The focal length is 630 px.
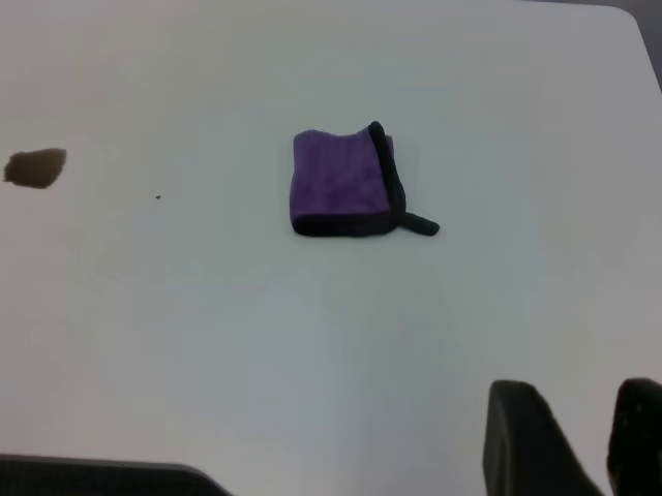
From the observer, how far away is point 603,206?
599mm

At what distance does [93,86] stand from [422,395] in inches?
18.16

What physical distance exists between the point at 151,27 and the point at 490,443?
701 millimetres

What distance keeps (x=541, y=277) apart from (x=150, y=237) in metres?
0.348

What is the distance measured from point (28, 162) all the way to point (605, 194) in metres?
0.552

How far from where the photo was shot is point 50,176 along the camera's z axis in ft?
1.965

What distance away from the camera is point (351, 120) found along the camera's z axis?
0.650 m

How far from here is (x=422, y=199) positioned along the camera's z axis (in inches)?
23.53

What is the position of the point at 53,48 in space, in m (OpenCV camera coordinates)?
(-0.297, -0.225, 0.694)

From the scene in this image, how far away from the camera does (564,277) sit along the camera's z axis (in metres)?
0.555

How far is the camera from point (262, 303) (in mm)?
533

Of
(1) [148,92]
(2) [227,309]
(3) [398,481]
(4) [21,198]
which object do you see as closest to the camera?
(3) [398,481]

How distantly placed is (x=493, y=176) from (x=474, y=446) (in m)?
0.267

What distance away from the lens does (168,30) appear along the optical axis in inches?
28.18

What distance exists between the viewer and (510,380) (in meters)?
0.502

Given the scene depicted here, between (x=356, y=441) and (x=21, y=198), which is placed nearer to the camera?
(x=356, y=441)

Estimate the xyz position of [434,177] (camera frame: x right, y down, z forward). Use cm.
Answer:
(10.7, -7.4, 61.3)

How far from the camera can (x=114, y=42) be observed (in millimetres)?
701

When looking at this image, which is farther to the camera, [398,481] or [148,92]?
[148,92]

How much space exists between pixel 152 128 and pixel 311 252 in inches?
8.54

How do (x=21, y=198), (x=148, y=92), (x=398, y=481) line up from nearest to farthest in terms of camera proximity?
(x=398, y=481), (x=21, y=198), (x=148, y=92)

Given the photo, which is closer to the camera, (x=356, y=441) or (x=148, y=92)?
(x=356, y=441)

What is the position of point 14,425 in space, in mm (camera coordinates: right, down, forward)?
(-231, 128, 473)
